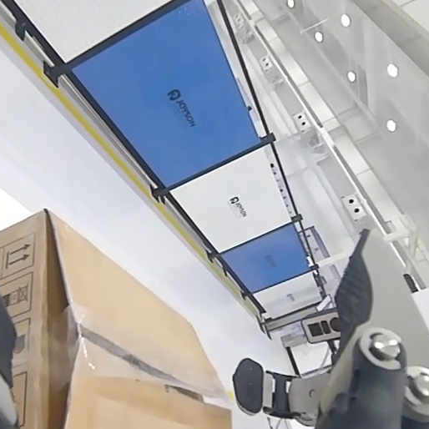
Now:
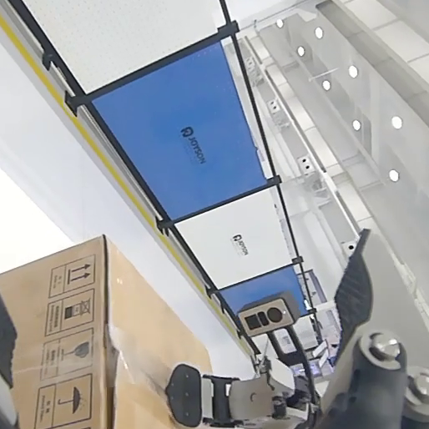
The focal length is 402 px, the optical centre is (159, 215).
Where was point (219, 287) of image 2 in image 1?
[219, 250]
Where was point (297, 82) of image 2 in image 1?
[288, 36]
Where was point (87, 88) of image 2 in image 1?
[65, 57]
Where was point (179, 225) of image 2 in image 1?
[174, 192]
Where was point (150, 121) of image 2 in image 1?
[135, 86]
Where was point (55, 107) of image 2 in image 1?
[34, 79]
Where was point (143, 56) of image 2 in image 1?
[121, 17]
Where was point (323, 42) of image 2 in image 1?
out of view
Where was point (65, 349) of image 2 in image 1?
hidden
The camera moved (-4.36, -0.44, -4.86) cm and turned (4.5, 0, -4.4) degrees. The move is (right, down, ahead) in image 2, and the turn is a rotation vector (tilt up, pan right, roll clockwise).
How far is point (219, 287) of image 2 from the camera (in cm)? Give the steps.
In image 1: (219, 250)
Lens distortion: small
Corrected for the turn = (219, 250) rotated by (-4.5, 0, 4.4) degrees = (216, 287)
Shift in x = 216 - 219 = -3 px, too small to triangulate
Depth by eye: about 428.6 cm
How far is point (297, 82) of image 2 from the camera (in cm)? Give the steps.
In image 1: (288, 36)
Lens distortion: small
Corrected for the turn = (288, 36) rotated by (-4.5, 0, 4.4) degrees = (296, 83)
Shift in x = 296 - 297 = -1 px, too small to triangulate
Depth by eye: about 750.3 cm
